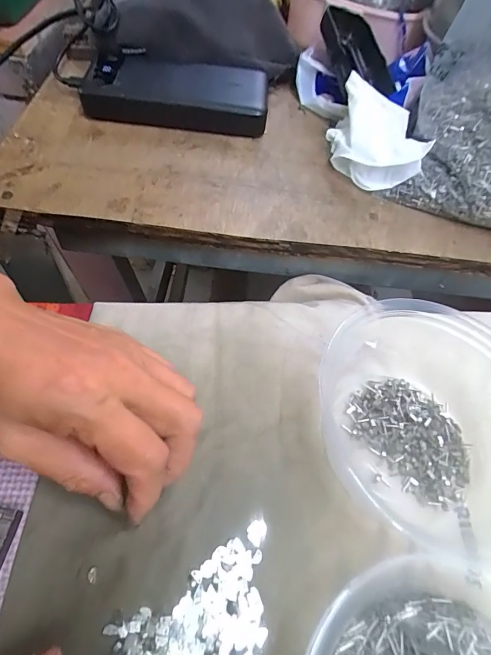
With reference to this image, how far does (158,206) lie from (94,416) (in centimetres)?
18.1

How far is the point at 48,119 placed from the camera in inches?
13.10

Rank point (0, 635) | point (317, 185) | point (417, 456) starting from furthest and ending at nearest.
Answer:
point (317, 185) → point (417, 456) → point (0, 635)

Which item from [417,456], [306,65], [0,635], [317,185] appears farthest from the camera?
[306,65]

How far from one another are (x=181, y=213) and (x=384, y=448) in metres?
0.208

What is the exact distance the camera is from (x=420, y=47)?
342 mm

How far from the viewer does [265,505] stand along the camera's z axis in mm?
206

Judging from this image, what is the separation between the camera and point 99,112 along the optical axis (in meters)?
0.327

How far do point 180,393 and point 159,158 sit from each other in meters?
0.220

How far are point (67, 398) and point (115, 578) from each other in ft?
0.329

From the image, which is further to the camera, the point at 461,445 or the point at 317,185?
the point at 317,185

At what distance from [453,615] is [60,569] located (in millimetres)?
180

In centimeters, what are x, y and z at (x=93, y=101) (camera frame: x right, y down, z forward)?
(-12.6, -18.7, 32.1)

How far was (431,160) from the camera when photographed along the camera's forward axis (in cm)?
29.8

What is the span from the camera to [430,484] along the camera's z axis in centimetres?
22.5

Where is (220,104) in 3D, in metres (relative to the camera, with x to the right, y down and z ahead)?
(-0.021, -0.187, 0.327)

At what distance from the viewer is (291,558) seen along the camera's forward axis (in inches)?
7.63

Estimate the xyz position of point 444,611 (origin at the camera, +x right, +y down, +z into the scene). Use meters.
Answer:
(0.087, 0.125, 0.171)

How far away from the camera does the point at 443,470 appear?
0.229 metres

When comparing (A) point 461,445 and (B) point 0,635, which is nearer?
(B) point 0,635

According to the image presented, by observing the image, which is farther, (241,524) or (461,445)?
(461,445)

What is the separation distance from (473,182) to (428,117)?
0.067 meters

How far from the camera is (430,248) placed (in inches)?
11.27
